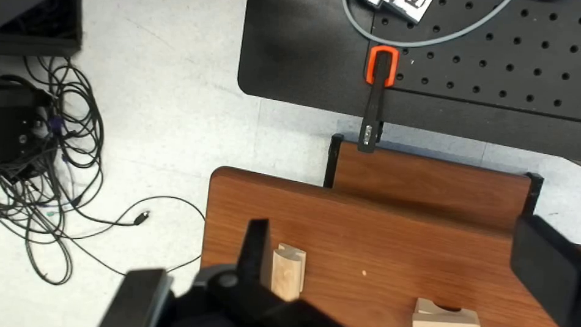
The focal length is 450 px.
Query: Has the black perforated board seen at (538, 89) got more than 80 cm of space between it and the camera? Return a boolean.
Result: false
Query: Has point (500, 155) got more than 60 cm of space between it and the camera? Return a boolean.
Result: true
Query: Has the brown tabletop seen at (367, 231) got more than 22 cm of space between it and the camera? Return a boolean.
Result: true
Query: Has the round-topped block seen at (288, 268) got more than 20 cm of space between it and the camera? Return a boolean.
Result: true
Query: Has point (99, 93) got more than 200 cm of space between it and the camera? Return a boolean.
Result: false
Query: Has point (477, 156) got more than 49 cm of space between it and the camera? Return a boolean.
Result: true
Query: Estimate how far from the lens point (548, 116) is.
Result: approx. 43.9 cm
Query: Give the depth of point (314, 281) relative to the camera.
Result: approx. 50.5 cm
